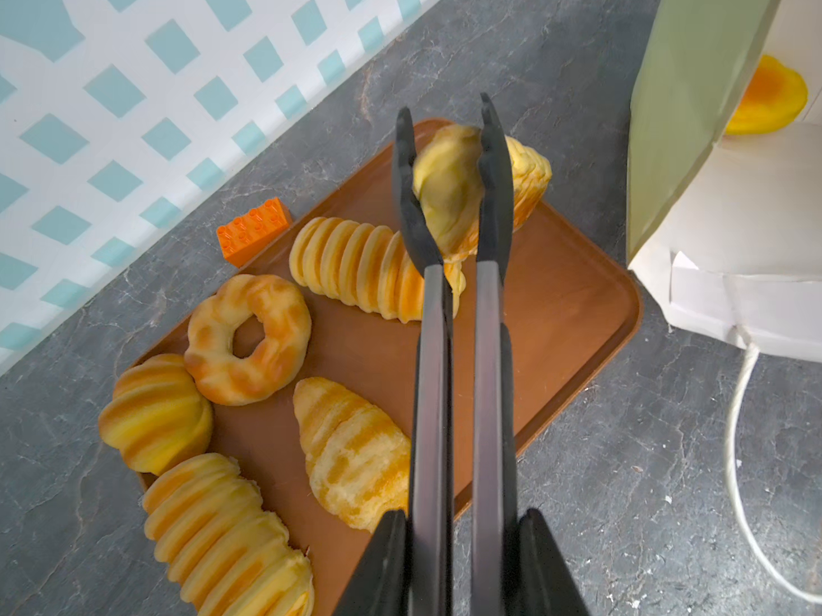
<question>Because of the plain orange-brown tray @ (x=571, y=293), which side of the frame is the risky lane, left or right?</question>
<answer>right</answer>
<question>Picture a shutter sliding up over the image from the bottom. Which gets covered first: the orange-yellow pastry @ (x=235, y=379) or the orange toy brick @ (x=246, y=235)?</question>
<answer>the orange-yellow pastry</answer>
